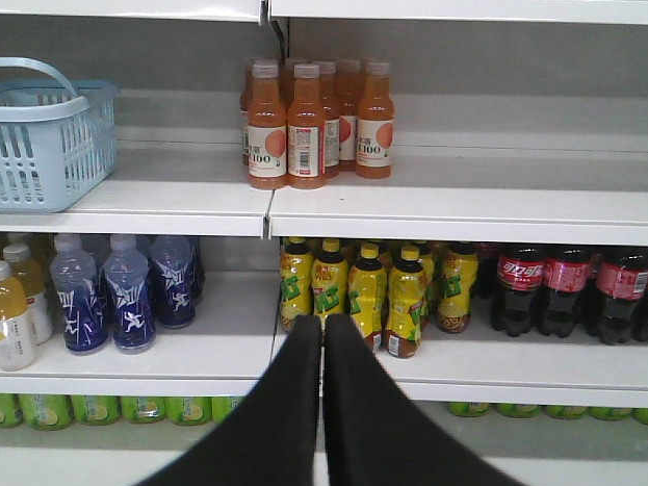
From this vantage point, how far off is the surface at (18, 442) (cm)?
107.1

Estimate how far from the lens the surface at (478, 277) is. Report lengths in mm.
1056

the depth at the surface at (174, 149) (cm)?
106.1

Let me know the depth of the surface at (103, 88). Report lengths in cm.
81.2

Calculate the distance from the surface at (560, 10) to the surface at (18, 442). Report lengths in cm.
123.4

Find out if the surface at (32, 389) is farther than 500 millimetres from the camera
yes

